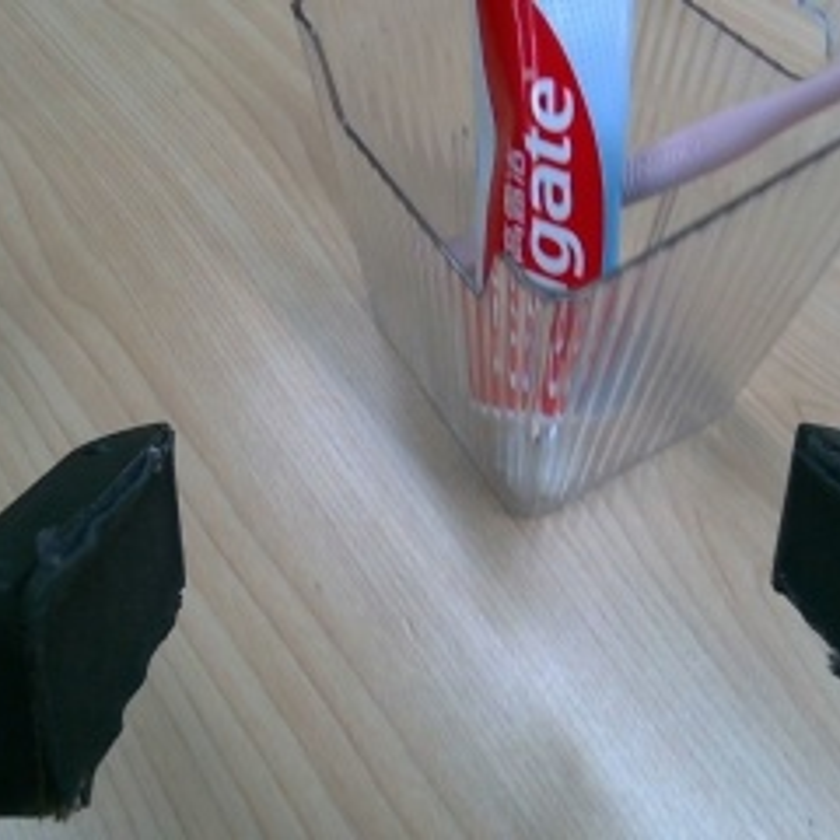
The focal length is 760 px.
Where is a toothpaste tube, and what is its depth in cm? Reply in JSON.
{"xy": [554, 43], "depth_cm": 15.0}
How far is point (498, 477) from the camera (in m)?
0.213
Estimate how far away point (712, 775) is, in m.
0.181
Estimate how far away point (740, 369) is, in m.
0.200
